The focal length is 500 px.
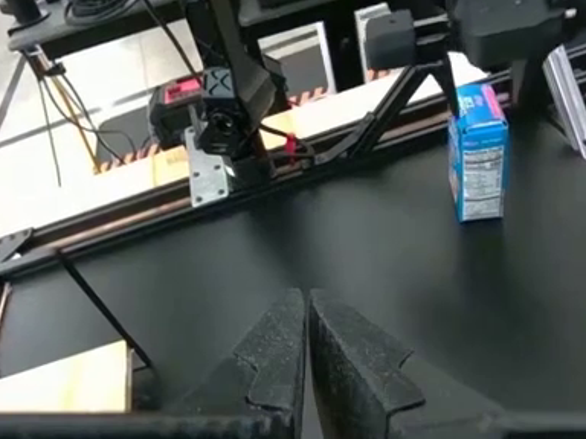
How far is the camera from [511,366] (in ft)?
1.376

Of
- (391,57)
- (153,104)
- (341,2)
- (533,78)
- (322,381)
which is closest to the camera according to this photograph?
(322,381)

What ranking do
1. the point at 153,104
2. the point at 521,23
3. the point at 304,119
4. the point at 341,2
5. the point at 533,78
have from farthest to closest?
the point at 153,104 → the point at 341,2 → the point at 304,119 → the point at 533,78 → the point at 521,23

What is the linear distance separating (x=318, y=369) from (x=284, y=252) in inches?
18.53

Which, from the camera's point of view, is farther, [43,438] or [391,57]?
[391,57]

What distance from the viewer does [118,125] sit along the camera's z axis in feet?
7.848

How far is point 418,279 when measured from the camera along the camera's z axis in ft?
1.630

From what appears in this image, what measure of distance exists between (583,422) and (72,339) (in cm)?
58.0

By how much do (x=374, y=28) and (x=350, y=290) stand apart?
24.8 centimetres

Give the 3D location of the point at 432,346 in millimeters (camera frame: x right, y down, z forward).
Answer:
(123, 113, 445)

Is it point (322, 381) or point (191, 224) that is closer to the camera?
point (322, 381)

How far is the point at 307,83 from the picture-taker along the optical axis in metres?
2.275

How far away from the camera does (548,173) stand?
0.558m

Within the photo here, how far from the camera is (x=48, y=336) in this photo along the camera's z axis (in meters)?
0.548

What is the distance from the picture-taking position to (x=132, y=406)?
0.464 metres

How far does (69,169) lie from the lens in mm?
2289

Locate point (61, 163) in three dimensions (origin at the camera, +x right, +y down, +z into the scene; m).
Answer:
(-1.134, -0.273, 2.349)

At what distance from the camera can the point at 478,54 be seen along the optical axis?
34.6 centimetres

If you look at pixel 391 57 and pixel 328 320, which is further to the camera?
pixel 391 57

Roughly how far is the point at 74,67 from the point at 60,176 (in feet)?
3.703

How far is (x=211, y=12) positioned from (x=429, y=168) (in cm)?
30.6

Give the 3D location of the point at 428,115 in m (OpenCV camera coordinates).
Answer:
(0.175, -0.137, 0.659)

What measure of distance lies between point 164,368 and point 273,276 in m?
0.148
